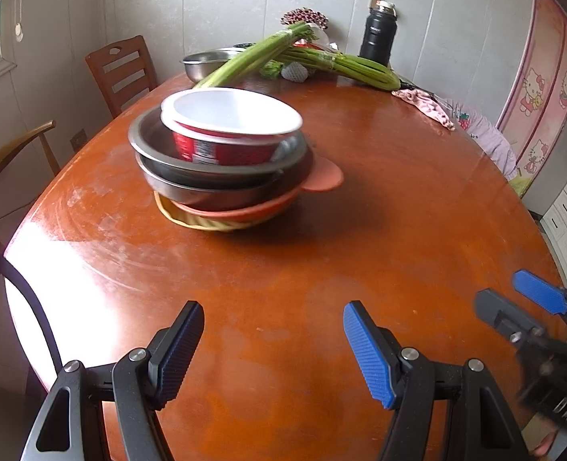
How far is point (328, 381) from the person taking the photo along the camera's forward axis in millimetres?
134

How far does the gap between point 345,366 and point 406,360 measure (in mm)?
84

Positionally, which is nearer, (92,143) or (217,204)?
(217,204)

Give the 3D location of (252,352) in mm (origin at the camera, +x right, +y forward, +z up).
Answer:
(-19, 143, -78)

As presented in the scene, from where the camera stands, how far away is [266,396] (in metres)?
0.125

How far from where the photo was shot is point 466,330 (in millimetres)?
160

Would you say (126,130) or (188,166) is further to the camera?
(126,130)

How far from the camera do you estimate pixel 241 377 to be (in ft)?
0.430

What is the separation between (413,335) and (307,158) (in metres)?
0.165

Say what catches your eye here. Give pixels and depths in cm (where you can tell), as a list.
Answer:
- white-lined red bowl [230, 128]
- round wooden table [379, 200]: 25.3 cm
- orange plate [318, 178]: 18.0 cm
- yellowish dish [182, 218]: 17.2 cm
- black flask [379, 32]

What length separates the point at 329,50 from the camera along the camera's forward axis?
1.913 feet

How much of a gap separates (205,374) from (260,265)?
9.1 centimetres

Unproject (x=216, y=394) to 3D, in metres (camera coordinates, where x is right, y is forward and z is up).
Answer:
(-0.040, 0.122, -0.099)

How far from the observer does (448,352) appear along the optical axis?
147 millimetres

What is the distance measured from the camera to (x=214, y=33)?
2.823 ft

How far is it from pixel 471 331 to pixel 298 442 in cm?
17.2

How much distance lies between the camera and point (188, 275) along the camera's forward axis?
0.173 m
